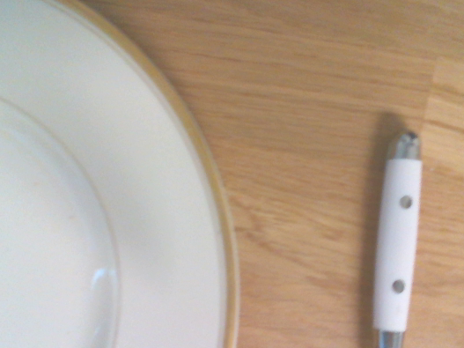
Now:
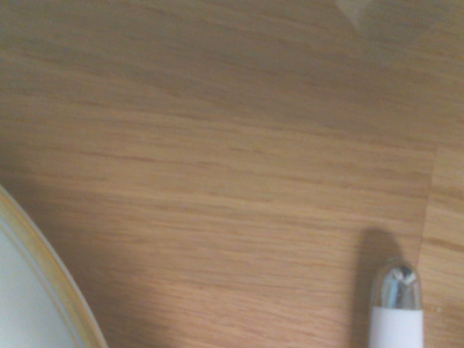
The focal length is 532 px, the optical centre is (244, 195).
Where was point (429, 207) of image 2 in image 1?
[429, 98]
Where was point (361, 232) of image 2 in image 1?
[381, 114]
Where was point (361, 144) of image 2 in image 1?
[384, 54]
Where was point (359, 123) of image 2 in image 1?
[384, 39]
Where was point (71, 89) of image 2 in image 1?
[186, 9]
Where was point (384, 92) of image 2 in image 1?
[402, 17]
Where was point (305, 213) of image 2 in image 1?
[343, 101]
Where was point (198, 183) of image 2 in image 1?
[270, 78]
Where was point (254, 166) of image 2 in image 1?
[309, 67]
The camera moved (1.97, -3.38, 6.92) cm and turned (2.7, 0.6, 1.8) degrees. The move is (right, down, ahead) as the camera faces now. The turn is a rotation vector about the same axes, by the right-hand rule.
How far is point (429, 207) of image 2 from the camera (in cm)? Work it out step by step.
Match in image 1: (429, 98)
Lens distortion: small
With the camera's turn undone = (429, 98) rotated by (-2.7, -0.6, -1.8) degrees = (419, 118)
Parallax in y = 118 - 207 = -89 px
Pixels from centre = 118 - 195 = -77 px
Depth = (focal length * move down - pixels from centre * move ahead) / parallax = (532 * (-3.38) - (-77) * 6.92) / (-89) = (-1798.16 - (-532.84)) / (-89) = -1265.32 / (-89) = 14.2 cm
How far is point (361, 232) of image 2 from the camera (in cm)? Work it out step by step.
Match in image 1: (381, 114)
Lens distortion: small
With the camera's turn undone = (381, 114) rotated by (-2.7, -0.6, -1.8) degrees = (372, 136)
Parallax in y = 136 - 232 = -96 px
Pixels from centre = 136 - 195 = -59 px
Depth = (focal length * move down - pixels from centre * move ahead) / parallax = (532 * (-3.38) - (-59) * 6.92) / (-96) = (-1798.16 - (-408.28)) / (-96) = -1389.88 / (-96) = 14.5 cm
